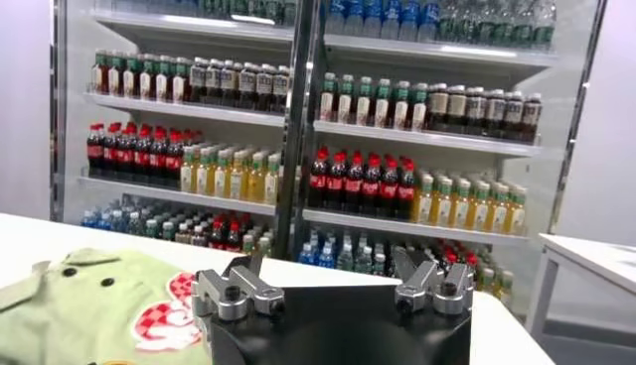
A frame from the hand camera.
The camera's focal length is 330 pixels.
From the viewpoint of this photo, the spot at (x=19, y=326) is 31.8 cm away.
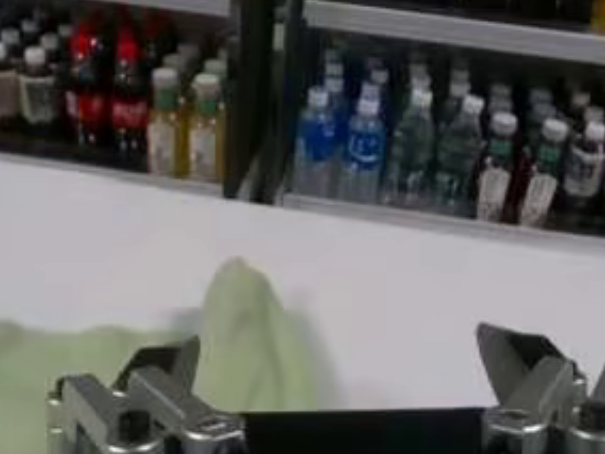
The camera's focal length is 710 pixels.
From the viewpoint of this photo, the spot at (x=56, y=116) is 120.5 cm away.
